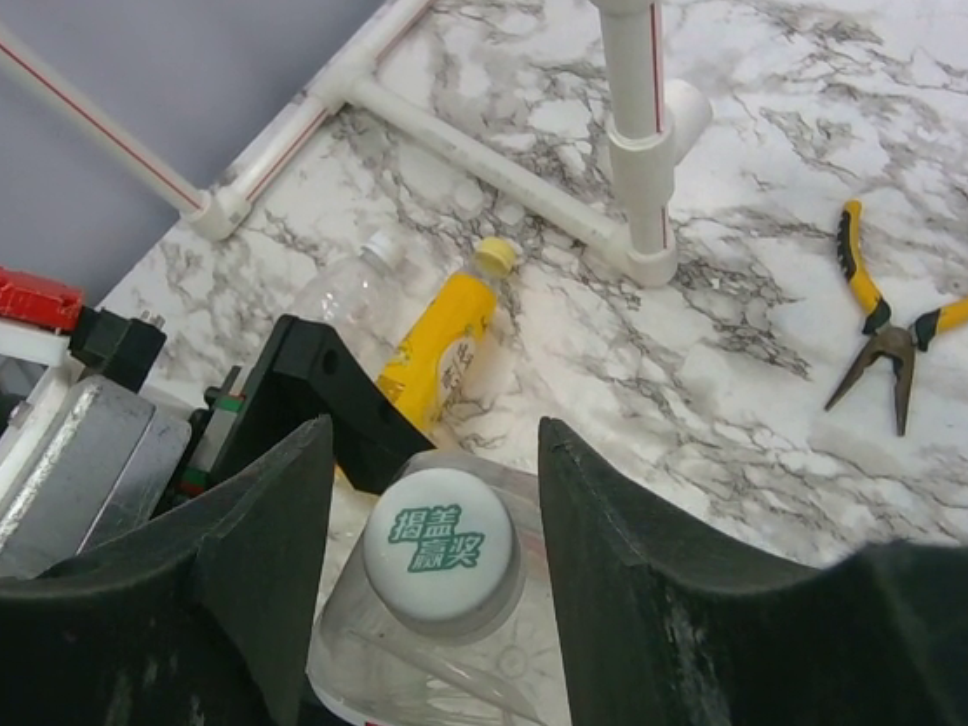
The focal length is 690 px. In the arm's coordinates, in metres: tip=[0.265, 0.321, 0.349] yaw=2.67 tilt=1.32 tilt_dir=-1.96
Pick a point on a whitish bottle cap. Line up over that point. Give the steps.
Whitish bottle cap: pixel (441, 549)
Where the gripper would land: (613, 588)
Error right in the image ≈ 0.005 m, ignoring height (the point only appears left of the landing spot because of the viewpoint)
Error up in the image ≈ -0.025 m, ignoring height (the point only appears above the landing spot because of the viewpoint)
Image right, in the arm's axes = (cos(yaw), sin(yaw)) = (cos(2.67), sin(2.67)) = (-0.891, 0.454)
Image up, in the arm's axes = (-sin(yaw), cos(yaw)) = (-0.454, -0.891)
Move = error right * image right + error up * image up = 0.005 * (-0.891, 0.454) + (-0.025) * (-0.454, -0.891) = (0.007, 0.025) m
New position = tip + move = (0.265, 0.321) + (0.007, 0.025) = (0.272, 0.346) m
Length of the move = sqrt(0.007^2 + 0.025^2) = 0.026 m
Lined up before the move (within 0.02 m)? 0.026 >= 0.02, so no
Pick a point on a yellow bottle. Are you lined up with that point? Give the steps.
Yellow bottle: pixel (422, 376)
Where the gripper would land: (613, 588)
Error right in the image ≈ -0.104 m
Error up in the image ≈ 0.132 m
Image right, in the arm's axes = (cos(yaw), sin(yaw)) = (cos(2.67), sin(2.67)) = (-0.891, 0.454)
Image up, in the arm's axes = (-sin(yaw), cos(yaw)) = (-0.454, -0.891)
Move = error right * image right + error up * image up = -0.104 * (-0.891, 0.454) + 0.132 * (-0.454, -0.891) = (0.033, -0.165) m
New position = tip + move = (0.265, 0.321) + (0.033, -0.165) = (0.298, 0.156) m
Length of the move = sqrt(0.033^2 + (-0.165)^2) = 0.168 m
Lined up (within 0.02 m)? 0.168 >= 0.02, so no
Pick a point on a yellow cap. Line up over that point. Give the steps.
Yellow cap: pixel (495, 255)
Where the gripper would land: (613, 588)
Error right in the image ≈ -0.060 m
Error up in the image ≈ 0.240 m
Image right, in the arm's axes = (cos(yaw), sin(yaw)) = (cos(2.67), sin(2.67)) = (-0.891, 0.454)
Image up, in the arm's axes = (-sin(yaw), cos(yaw)) = (-0.454, -0.891)
Move = error right * image right + error up * image up = -0.060 * (-0.891, 0.454) + 0.240 * (-0.454, -0.891) = (-0.056, -0.241) m
New position = tip + move = (0.265, 0.321) + (-0.056, -0.241) = (0.209, 0.080) m
Length of the move = sqrt((-0.056)^2 + (-0.241)^2) = 0.247 m
Lined up before the move (within 0.02 m)? 0.247 >= 0.02, so no
